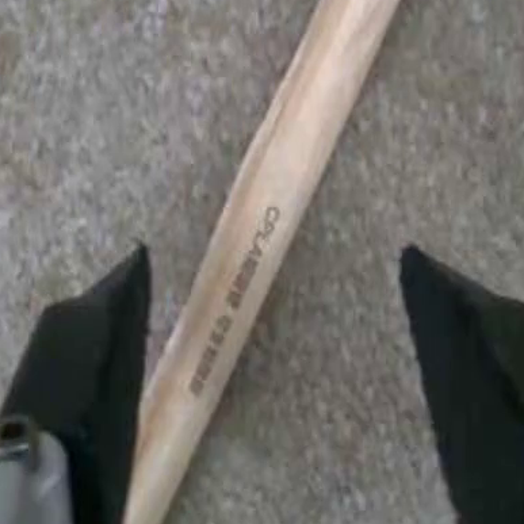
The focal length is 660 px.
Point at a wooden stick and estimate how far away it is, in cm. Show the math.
Location: (278, 210)
Edge pixels: (219, 216), (289, 248)
Apparent span = √((289 - 219)² + (248 - 216)²) = 77 px
Physical span ≈ 1.6 cm
Depth = focal length · physical span / apparent span = 660 · 1.6 / 77 = 13.7 cm
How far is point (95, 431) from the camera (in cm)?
8.6
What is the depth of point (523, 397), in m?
0.09
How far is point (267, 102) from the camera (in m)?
0.15
